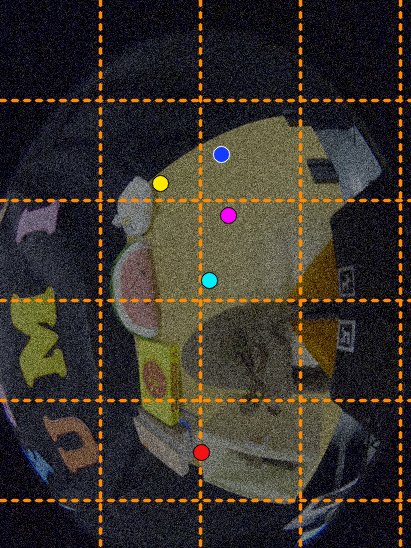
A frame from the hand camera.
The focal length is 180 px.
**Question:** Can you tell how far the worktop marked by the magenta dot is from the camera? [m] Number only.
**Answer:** 0.41

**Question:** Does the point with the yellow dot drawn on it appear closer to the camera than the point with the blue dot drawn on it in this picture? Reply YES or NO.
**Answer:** NO

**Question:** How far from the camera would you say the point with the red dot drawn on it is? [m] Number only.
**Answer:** 0.23

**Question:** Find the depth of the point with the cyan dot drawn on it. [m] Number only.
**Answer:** 0.44

